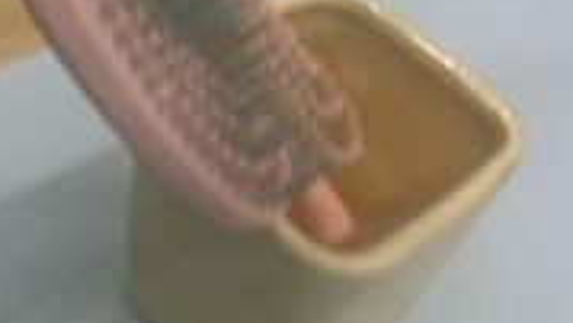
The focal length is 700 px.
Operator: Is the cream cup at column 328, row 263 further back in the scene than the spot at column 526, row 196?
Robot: No.
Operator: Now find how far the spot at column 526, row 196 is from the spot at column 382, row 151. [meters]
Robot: ~0.126 meters.
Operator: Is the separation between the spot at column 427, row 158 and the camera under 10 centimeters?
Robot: No.
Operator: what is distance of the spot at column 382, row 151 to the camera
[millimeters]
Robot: ~229 millimeters.
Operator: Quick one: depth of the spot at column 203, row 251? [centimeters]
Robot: ~17.6 centimeters.
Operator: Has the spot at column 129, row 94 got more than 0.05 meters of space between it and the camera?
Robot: Yes.
